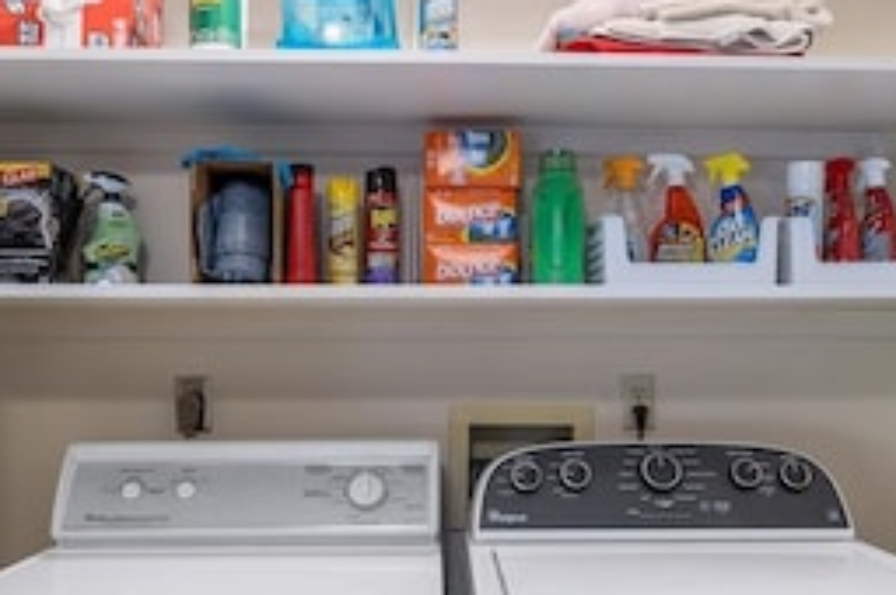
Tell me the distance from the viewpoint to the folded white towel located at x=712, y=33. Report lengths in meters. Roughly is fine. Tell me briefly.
Maybe 1.6 meters.
